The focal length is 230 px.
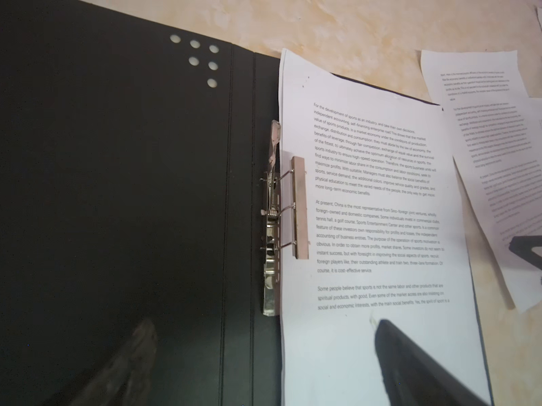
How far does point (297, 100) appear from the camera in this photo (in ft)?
0.670

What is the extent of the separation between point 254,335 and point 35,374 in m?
0.119

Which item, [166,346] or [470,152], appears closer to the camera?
[166,346]

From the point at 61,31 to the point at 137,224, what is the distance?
133mm

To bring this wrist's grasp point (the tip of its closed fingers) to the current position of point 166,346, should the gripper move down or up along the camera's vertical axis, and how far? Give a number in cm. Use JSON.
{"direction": "down", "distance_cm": 3.1}

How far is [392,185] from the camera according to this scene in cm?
22.6

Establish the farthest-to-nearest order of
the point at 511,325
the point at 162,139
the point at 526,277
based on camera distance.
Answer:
the point at 526,277
the point at 511,325
the point at 162,139

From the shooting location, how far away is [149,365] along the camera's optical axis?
0.089 meters

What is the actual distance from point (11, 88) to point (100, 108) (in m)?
0.047

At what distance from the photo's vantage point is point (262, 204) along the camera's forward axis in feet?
0.575

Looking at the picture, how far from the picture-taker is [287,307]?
167 millimetres

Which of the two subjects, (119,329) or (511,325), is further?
(511,325)

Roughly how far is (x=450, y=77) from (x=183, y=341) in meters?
0.396

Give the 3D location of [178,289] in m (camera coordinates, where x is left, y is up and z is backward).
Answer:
(0.060, -0.052, -0.144)

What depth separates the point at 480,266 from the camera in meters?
0.250

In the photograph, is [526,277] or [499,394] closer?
[499,394]

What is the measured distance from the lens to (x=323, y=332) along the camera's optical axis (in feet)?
0.570

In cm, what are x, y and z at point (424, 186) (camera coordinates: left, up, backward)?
(-15.9, 1.6, -24.1)

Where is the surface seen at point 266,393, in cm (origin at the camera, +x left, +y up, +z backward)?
(0.3, -11.9, -15.1)

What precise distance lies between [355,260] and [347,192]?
56 millimetres

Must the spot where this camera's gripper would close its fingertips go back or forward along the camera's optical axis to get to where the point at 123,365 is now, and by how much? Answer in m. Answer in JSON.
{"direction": "back", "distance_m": 0.022}

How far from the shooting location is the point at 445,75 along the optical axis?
0.966 feet

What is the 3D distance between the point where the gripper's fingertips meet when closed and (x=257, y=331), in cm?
7.1

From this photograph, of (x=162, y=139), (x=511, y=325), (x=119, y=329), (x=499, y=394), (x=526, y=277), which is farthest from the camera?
(x=526, y=277)

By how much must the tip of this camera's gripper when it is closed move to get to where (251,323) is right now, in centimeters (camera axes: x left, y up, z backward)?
(0.9, -2.7, -6.2)

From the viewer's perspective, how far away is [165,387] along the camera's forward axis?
13.2cm

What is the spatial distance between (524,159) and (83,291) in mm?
501
